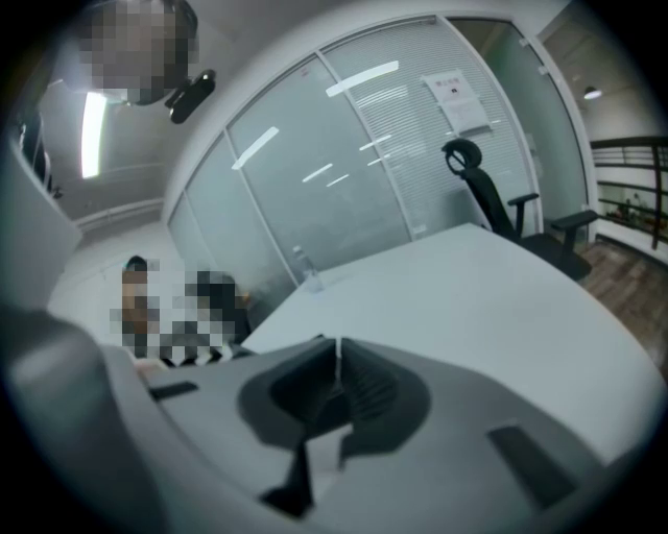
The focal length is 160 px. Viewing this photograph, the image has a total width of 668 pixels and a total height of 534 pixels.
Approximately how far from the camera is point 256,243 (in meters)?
1.44

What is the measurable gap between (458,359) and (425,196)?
3.309ft

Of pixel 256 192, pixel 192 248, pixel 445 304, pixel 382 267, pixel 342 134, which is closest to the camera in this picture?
pixel 445 304

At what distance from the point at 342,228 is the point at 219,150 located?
154.9cm

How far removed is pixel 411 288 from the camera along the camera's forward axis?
1.404 ft

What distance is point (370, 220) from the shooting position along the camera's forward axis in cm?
107.5

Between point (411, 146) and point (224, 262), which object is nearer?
point (411, 146)

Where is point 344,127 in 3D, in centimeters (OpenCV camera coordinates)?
(5.3, -92.9, 87.5)

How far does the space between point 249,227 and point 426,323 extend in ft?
5.23

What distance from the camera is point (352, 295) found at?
552 millimetres

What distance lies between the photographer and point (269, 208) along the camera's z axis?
1265 millimetres

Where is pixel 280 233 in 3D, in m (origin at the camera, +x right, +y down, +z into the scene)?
(-0.504, -0.265, 1.326)

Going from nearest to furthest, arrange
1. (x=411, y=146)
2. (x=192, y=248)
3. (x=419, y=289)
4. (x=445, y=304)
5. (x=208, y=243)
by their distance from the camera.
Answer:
1. (x=445, y=304)
2. (x=419, y=289)
3. (x=411, y=146)
4. (x=208, y=243)
5. (x=192, y=248)

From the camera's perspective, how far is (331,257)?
1.27m

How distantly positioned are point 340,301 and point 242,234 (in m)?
1.41

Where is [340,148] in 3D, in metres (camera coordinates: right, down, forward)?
(0.025, -0.792, 0.940)

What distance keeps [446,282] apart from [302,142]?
1.27m

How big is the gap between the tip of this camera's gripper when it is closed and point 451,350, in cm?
24.2

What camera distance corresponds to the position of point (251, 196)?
49.85 inches

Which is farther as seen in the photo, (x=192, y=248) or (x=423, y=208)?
(x=192, y=248)

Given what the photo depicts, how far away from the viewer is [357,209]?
1069mm

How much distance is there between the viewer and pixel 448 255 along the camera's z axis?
0.49 m

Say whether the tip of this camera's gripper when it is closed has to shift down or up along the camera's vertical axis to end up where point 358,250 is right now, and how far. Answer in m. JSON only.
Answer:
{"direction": "up", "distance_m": 0.146}

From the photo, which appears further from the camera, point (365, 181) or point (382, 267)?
point (365, 181)

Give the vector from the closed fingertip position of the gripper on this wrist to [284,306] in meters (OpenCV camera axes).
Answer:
(-0.257, 0.163, 0.639)

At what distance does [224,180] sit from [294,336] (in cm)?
169.2

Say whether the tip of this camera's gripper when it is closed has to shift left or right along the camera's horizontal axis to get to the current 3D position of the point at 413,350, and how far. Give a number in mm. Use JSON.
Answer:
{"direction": "right", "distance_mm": 147}
